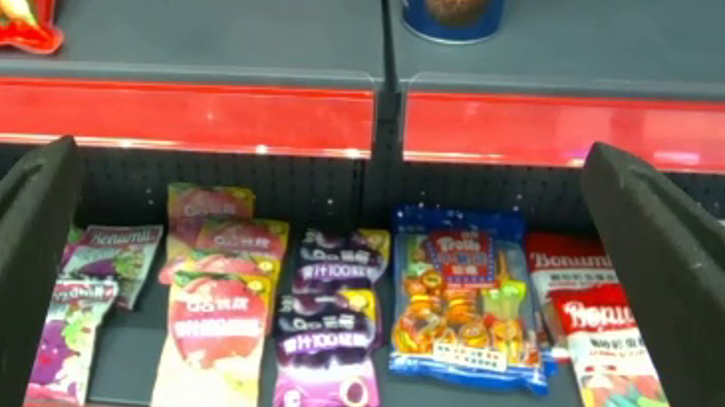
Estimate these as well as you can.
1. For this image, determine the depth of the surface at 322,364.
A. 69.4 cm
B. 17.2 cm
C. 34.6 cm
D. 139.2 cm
A
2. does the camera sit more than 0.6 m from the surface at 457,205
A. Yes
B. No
A
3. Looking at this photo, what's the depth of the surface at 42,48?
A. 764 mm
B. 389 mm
B
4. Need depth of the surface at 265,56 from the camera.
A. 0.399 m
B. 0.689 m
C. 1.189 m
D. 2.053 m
A
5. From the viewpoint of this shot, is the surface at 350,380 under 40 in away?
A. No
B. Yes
B
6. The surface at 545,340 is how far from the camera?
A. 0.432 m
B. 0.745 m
B
